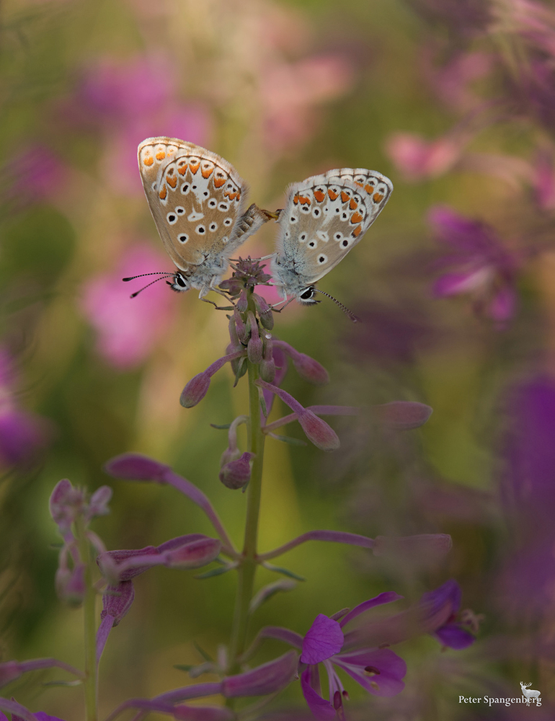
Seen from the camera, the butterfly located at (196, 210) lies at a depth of 0.12 m.
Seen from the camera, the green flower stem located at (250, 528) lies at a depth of 0.09 m.
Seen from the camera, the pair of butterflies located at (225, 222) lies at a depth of 0.12 m.
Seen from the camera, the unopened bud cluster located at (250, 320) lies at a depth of 0.09 m.
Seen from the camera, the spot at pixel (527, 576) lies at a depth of 0.07 m.
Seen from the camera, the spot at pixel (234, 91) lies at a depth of 0.17 m.
